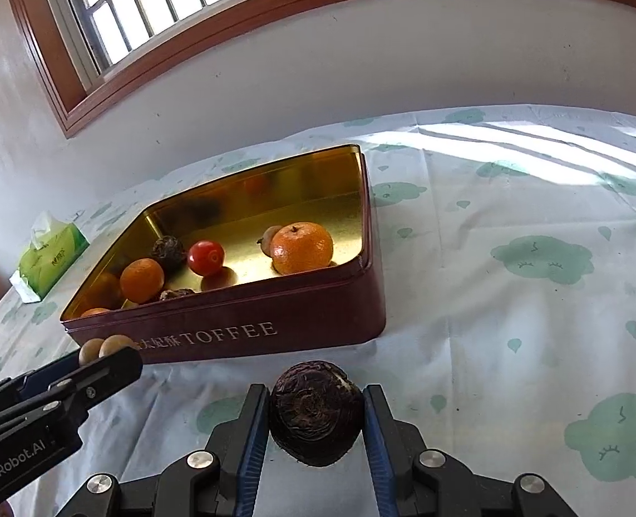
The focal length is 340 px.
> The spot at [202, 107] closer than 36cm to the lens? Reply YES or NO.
NO
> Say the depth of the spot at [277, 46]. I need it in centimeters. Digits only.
57.3
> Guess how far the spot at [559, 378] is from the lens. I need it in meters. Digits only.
0.122
